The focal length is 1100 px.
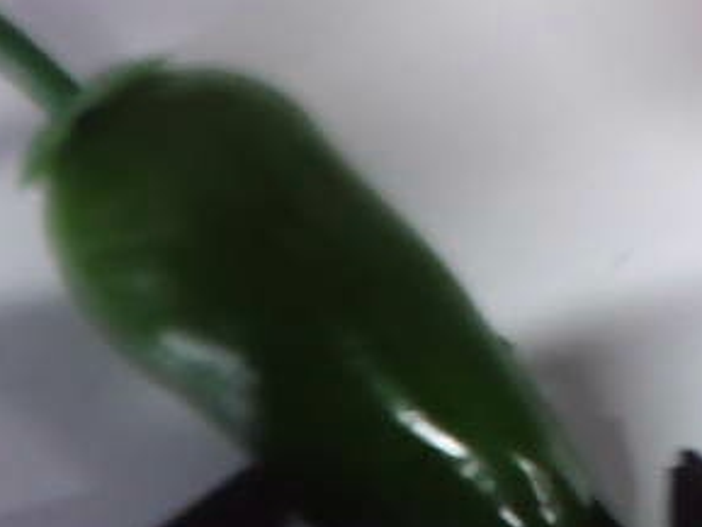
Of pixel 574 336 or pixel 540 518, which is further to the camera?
pixel 574 336

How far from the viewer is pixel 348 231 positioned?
0.110 metres

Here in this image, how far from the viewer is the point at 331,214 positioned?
11.1cm

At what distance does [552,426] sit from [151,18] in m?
0.068

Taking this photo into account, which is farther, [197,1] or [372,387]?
[197,1]

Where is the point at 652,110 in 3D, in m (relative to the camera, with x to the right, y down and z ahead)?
(0.039, -0.020, 0.139)

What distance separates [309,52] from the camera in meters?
0.136

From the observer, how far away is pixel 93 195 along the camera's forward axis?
11.1 centimetres

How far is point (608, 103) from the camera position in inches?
5.46

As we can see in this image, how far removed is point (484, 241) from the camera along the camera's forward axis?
0.136 meters

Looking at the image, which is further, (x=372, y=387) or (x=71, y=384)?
(x=71, y=384)

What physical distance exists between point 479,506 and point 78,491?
0.170 feet

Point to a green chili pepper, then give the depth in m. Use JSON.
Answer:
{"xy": [341, 365], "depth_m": 0.107}

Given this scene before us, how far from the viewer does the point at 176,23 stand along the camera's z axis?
0.135 meters

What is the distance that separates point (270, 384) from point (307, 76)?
0.045 m

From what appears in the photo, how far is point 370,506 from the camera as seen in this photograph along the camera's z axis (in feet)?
0.354

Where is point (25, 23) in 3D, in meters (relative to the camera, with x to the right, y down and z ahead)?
(-0.037, -0.028, 0.134)

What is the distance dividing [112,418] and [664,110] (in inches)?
3.08
